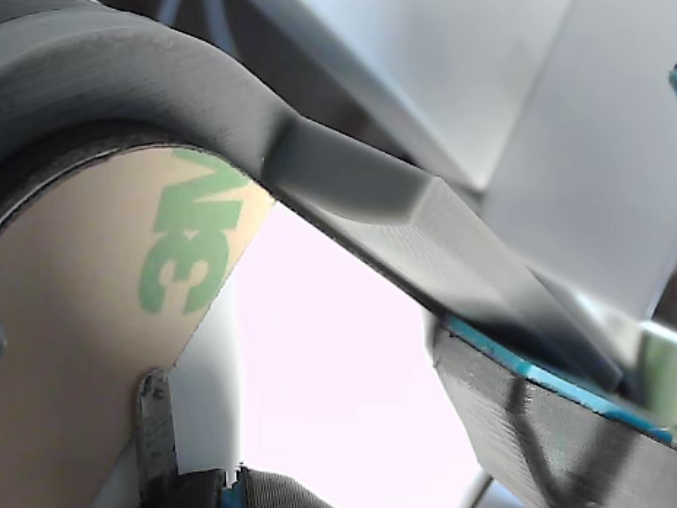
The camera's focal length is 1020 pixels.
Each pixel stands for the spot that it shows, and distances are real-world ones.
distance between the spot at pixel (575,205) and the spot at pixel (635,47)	6.0 centimetres.
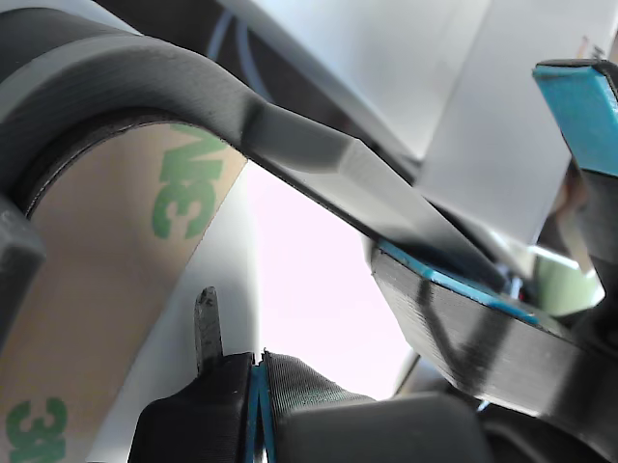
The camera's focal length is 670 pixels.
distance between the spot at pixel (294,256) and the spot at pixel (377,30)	17.7 centimetres.
